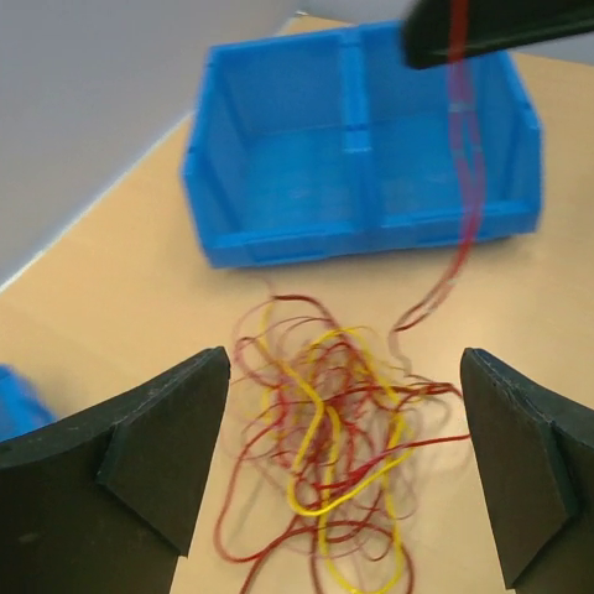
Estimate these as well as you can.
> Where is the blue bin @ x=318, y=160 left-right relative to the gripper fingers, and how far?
4.3 cm left.
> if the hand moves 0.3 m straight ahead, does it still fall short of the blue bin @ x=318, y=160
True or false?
True.
